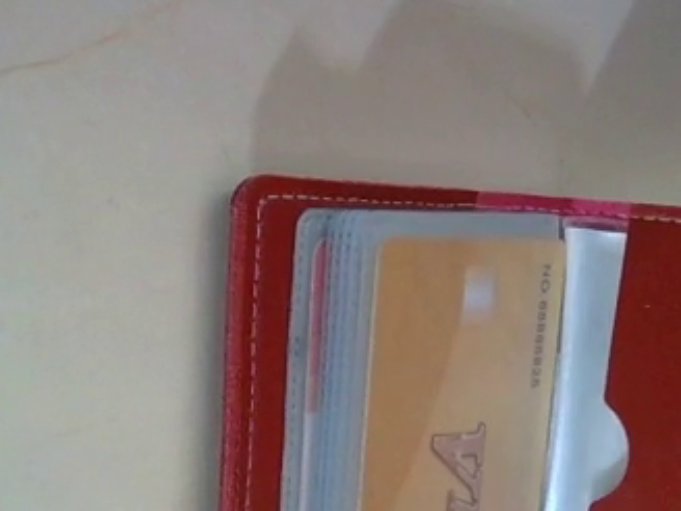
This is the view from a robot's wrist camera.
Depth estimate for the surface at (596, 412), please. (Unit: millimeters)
157 mm
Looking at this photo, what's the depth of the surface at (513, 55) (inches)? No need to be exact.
7 in
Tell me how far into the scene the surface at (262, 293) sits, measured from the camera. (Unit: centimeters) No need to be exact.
12 cm
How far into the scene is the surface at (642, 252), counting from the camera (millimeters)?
150 mm
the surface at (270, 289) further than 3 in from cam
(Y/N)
Y
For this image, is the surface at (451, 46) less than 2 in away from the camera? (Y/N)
N
